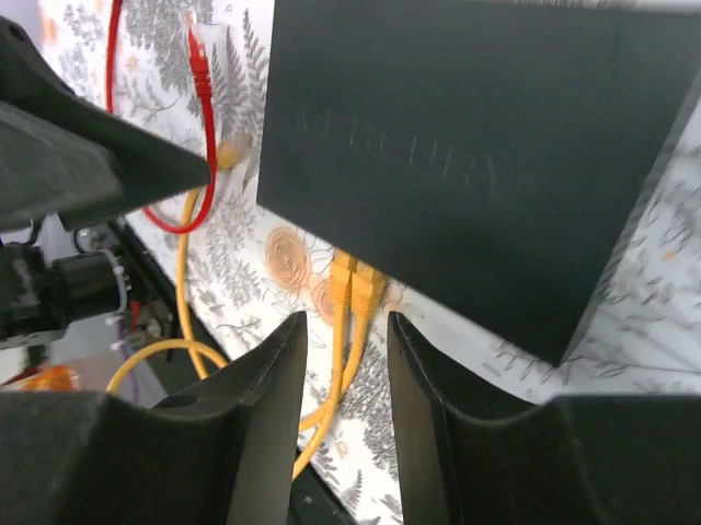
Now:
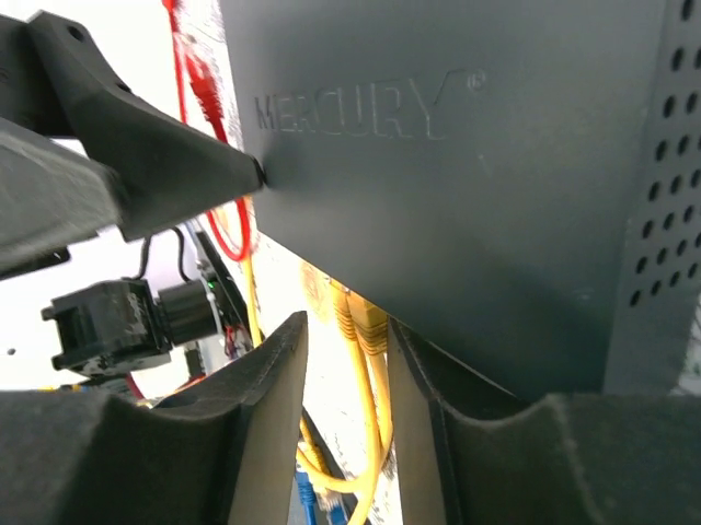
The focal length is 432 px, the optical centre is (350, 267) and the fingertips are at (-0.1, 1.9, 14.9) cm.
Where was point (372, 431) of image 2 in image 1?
[337, 378]
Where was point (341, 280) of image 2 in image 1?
[361, 258]
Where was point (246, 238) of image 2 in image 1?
[203, 214]
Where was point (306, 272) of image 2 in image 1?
[278, 246]
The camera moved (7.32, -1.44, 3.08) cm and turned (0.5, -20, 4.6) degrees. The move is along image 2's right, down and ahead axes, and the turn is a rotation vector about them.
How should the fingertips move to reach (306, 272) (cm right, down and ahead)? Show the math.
Same point in image 1: (278, 246)
Lens distortion: small
Corrected for the turn = (278, 246) rotated by (-0.5, 20, -4.6) degrees = (429, 249)
Parallax in x = 429 - 306 = 123 px
Pixels from centre = 429 - 350 = 79 px
Depth = (focal length · move right - pixels from centre · move ahead) / parallax = (432 · 7.32 - 79 · 3.08) / 123 = (3162.24 - 243.32) / 123 = 2918.92 / 123 = 23.7 cm
Right of the camera = (x - centre x) · depth / focal length = (306 - 350) · 23.7 / 432 = -2.4 cm
Down from the camera = (y - centre y) · depth / focal length = (272 - 267) · 23.7 / 432 = 0.3 cm
From the fingertips = (right, down, depth) - fingertips = (-2.4, 0.3, 23.7) - (-0.1, 1.9, 14.9) = (-2.3, -1.6, 8.8) cm
Between the fingers? no
